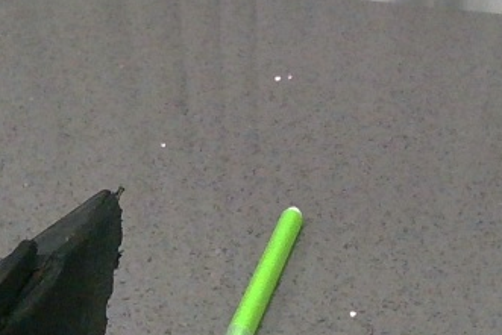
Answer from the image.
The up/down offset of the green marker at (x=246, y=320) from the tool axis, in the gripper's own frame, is 21.2 cm down.
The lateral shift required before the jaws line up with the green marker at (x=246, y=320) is 4.5 cm left.
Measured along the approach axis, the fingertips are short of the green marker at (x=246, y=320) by 15.0 cm.
